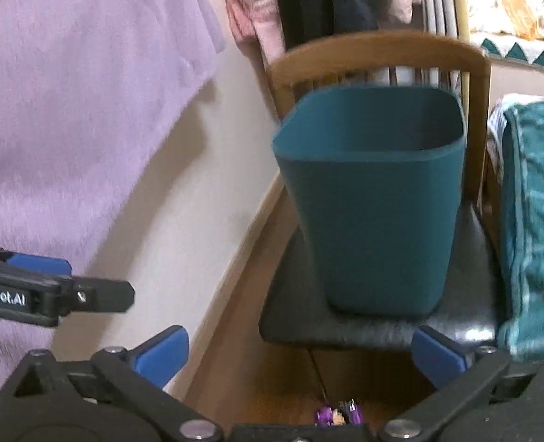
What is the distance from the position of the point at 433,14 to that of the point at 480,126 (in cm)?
81.9

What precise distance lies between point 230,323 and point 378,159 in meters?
0.932

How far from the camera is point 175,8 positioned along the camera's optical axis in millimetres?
643

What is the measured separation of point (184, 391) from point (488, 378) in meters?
1.049

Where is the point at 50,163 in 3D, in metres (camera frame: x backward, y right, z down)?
(-0.456, -0.345, -0.095)

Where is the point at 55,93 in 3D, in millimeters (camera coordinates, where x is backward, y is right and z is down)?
(-448, -347, -207)

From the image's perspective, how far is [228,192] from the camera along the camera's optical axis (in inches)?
46.22

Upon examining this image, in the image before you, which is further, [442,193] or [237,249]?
[237,249]

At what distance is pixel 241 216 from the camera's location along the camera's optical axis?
49.35 inches

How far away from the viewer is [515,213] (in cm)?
45.8

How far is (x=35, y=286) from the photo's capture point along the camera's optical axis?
0.139 m

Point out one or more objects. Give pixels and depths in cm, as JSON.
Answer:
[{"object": "cream wall", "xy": [217, 155], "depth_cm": 110.2}]

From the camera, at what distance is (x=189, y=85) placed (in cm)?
70.4

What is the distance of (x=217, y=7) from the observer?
1.006m

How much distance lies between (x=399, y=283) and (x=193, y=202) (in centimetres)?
72.0

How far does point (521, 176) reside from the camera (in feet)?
1.565

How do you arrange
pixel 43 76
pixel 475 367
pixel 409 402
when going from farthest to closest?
1. pixel 409 402
2. pixel 43 76
3. pixel 475 367

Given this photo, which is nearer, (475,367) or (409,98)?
(475,367)
